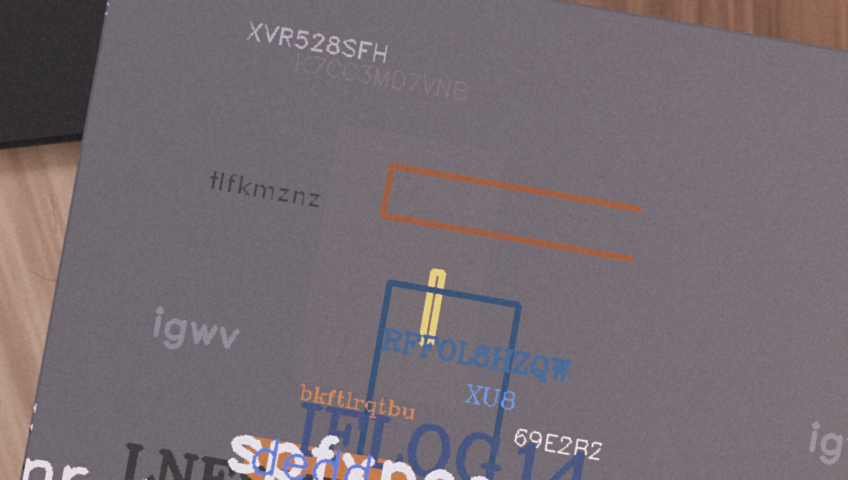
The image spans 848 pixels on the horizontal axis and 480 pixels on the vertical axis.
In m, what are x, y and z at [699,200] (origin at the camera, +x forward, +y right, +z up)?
(0.401, 0.064, 0.009)

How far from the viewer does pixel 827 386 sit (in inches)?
15.74

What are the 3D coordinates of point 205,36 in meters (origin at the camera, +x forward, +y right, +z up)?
(0.403, -0.051, 0.047)

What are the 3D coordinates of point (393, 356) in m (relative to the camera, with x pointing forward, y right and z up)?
(0.400, -0.007, -0.027)

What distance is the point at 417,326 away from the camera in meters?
0.40

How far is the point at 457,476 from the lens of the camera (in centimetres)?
39.9

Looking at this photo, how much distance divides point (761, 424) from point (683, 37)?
9.1cm

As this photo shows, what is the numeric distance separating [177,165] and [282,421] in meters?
0.06

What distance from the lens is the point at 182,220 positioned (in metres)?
0.40

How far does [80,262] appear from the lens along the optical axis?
1.316 feet

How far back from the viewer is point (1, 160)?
49.7cm

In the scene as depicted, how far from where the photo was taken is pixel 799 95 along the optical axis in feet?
1.32

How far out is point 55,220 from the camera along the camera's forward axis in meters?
0.50

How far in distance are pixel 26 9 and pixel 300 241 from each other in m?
0.14

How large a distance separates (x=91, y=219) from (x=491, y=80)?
0.322ft

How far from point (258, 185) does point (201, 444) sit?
6.1cm

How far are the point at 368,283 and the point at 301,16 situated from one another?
0.06 m

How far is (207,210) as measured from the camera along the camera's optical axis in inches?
15.81
